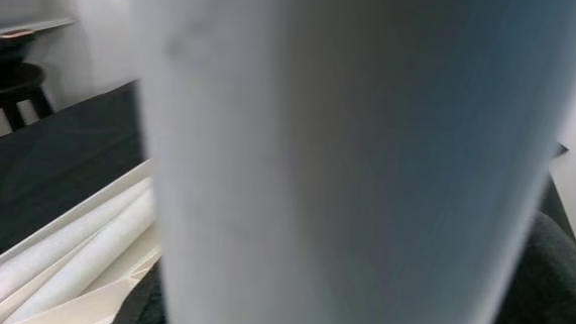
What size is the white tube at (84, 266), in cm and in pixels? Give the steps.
Actual size ≈ 12.1 cm
Endpoints: (34, 314), (151, 204)
Apparent size = √((151 − 34)² + (314 − 204)²) = 161 px
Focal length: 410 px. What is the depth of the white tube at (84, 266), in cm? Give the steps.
Depth = focal length × actual size / apparent size = 410 × 12.1 / 161 = 30.8 cm
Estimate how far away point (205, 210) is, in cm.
6.0
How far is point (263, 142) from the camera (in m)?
0.052
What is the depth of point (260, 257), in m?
0.055
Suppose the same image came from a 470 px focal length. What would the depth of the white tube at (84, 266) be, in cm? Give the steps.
Depth = focal length × actual size / apparent size = 470 × 12.1 / 161 = 35.3 cm
